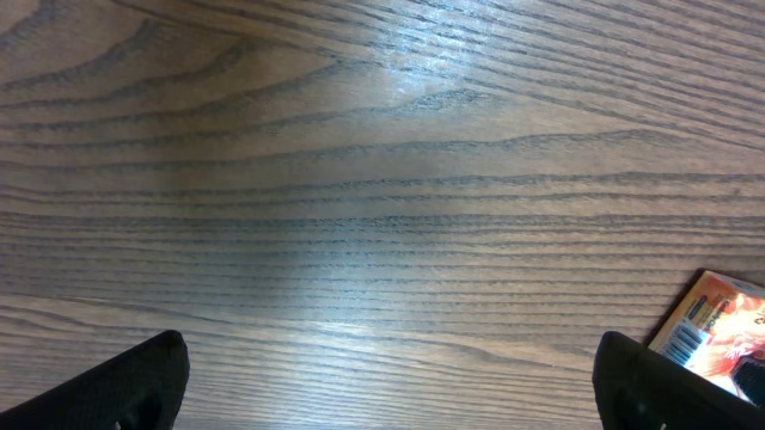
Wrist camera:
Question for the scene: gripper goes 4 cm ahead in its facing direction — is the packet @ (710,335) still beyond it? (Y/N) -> Y
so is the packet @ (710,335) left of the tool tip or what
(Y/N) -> N
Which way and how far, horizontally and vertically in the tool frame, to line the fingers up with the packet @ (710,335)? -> right 16.5 cm, then down 6.7 cm
